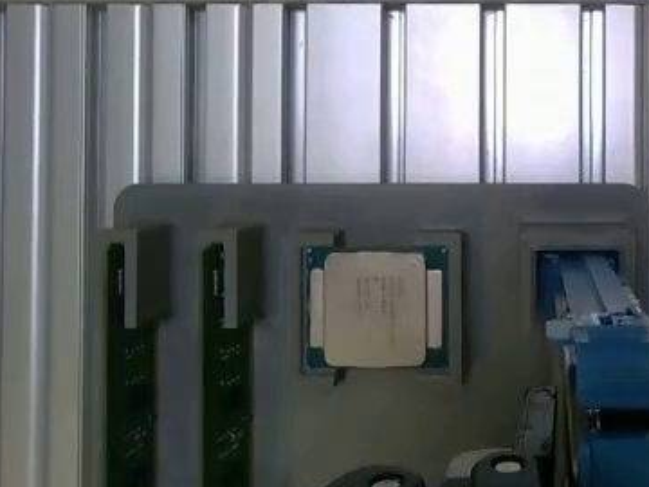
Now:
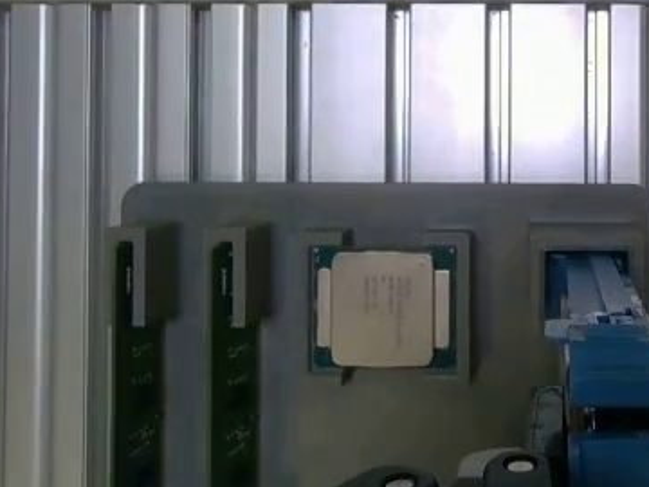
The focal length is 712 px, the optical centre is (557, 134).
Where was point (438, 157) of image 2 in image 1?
[434, 158]
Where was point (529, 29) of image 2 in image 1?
[524, 29]
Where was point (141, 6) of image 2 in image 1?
[136, 6]
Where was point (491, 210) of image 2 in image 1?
[483, 210]
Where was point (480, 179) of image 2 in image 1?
[475, 179]
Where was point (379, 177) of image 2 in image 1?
[374, 178]
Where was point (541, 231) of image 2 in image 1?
[533, 231]
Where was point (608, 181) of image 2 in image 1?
[603, 180]
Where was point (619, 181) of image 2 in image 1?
[613, 180]
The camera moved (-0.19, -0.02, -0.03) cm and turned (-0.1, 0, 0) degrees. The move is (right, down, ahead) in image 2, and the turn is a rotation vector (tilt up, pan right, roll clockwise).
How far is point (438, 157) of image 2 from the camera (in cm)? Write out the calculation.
Match in image 1: (434, 158)
Lens distortion: small
Corrected for the turn = (434, 158) rotated by (0.1, 0, 0) degrees = (434, 157)
Parallax in x = 434 - 438 = -4 px, too small to triangulate
Estimated depth ~ 27.9 cm
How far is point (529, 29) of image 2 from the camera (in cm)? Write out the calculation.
Match in image 1: (524, 29)
Lens distortion: small
Corrected for the turn = (524, 29) rotated by (0.1, 0, 0) degrees = (524, 28)
Parallax in x = 524 - 529 = -5 px, too small to triangulate
Estimated depth ~ 28.1 cm
